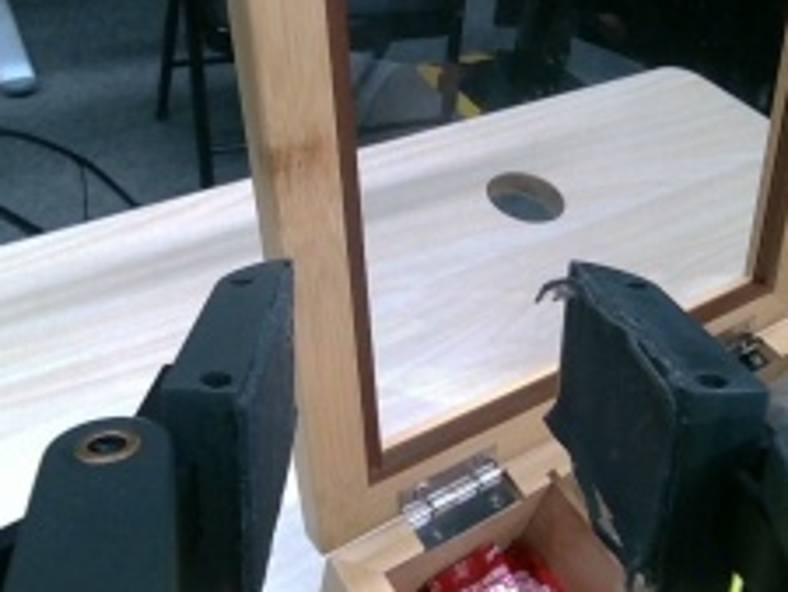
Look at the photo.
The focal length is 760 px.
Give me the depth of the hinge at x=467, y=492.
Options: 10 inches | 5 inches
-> 10 inches
